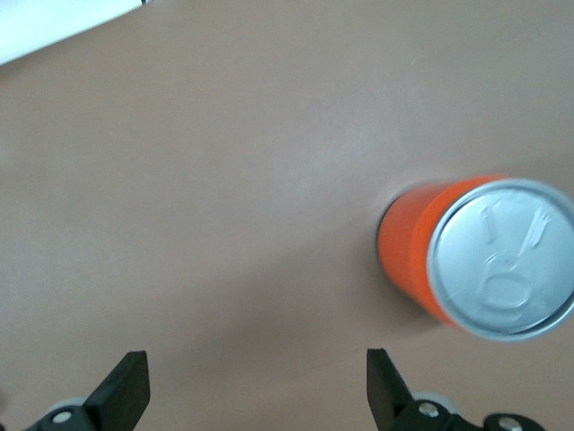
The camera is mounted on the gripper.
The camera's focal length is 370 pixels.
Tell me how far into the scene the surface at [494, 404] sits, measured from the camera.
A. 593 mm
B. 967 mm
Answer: A
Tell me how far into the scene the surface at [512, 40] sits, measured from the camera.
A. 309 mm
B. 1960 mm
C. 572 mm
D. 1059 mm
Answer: C
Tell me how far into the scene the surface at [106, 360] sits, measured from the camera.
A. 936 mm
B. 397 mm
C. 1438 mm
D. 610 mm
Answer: D
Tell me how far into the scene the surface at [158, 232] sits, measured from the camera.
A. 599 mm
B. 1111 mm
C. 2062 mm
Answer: A
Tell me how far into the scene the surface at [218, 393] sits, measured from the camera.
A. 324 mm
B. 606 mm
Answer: B
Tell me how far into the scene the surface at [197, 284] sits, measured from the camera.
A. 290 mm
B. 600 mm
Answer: B
